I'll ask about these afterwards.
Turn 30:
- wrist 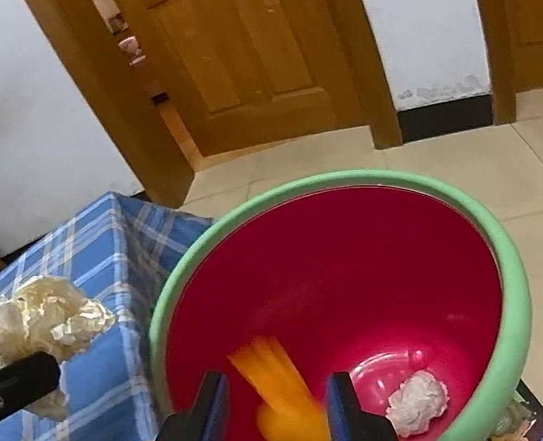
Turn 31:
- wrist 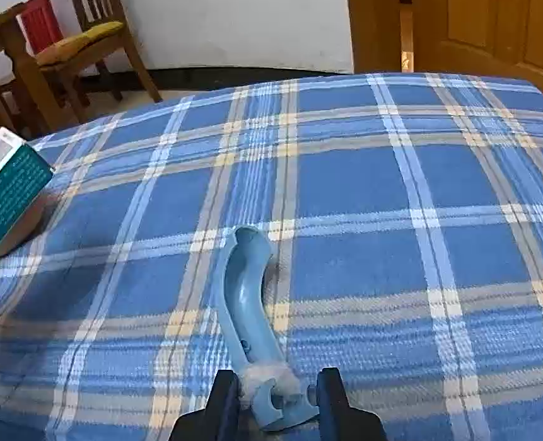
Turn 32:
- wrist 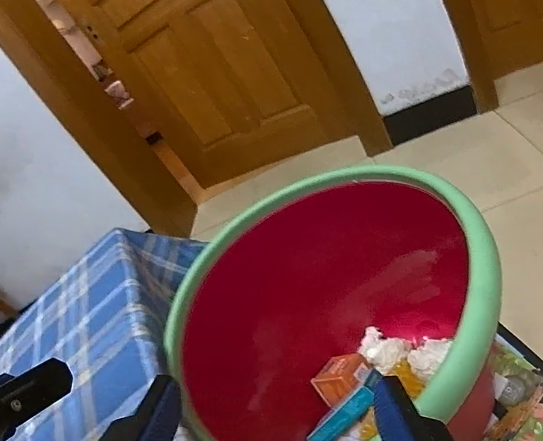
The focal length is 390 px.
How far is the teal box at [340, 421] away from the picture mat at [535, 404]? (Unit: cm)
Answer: about 22cm
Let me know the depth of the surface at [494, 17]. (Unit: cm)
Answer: about 123cm
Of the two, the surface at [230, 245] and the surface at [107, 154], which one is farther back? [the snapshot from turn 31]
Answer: the surface at [107, 154]
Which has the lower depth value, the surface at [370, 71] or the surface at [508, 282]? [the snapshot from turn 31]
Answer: the surface at [508, 282]
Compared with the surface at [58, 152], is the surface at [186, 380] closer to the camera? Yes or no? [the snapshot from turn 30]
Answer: yes
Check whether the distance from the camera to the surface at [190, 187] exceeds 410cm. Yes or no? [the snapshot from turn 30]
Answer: no
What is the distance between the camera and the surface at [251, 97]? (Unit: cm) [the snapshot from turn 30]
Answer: about 155cm
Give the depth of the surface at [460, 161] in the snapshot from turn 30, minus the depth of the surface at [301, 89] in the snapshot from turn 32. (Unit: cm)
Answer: -33cm
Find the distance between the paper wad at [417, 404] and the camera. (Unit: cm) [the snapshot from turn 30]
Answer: about 33cm
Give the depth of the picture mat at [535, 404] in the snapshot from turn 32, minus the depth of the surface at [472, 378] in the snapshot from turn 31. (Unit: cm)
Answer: 20cm
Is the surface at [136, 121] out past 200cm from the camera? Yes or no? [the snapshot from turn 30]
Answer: no
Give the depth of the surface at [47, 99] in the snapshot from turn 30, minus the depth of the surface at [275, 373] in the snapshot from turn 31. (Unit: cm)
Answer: 114cm
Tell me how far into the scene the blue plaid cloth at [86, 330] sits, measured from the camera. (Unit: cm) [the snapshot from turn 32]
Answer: about 33cm
